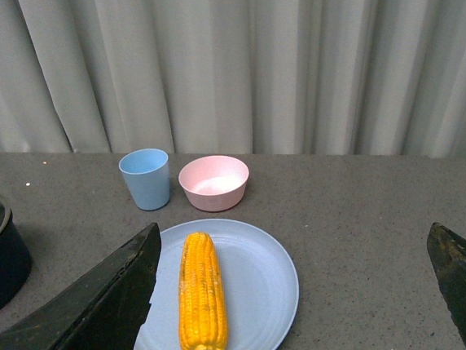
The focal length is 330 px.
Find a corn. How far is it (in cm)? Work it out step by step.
Location: (203, 289)
Edge pixels: (178, 290), (223, 290)
Span in pixels = 223 - 178 = 45 px
Real span ≈ 4.9 cm
Depth = focal length · real span / span in pixels = 330 · 4.9 / 45 = 35.9 cm
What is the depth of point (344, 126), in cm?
68.4
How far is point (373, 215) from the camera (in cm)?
52.9
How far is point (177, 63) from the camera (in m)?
0.624
